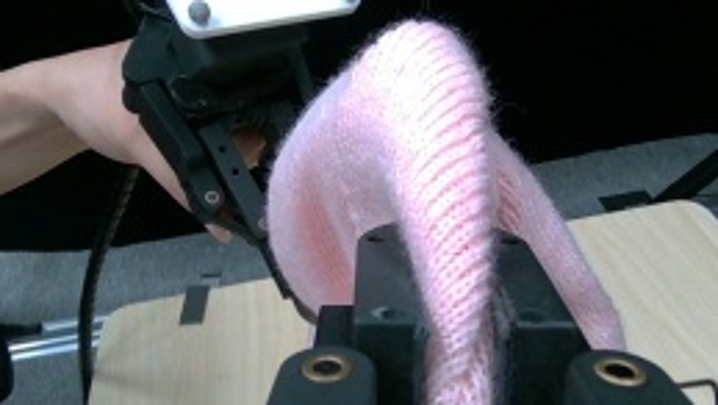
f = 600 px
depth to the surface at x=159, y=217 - 136.6 centimeters
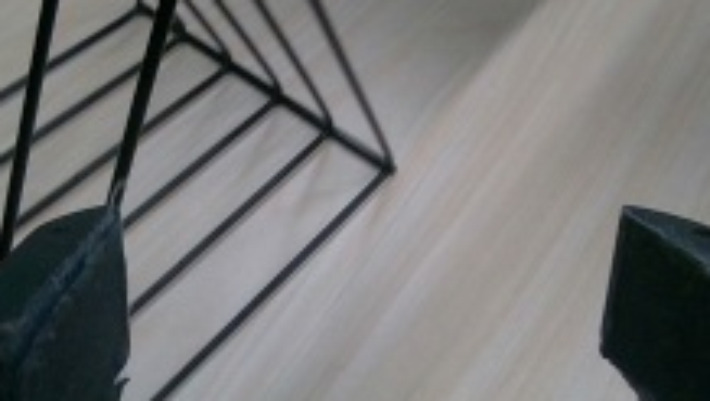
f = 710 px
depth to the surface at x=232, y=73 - 34.1 centimeters
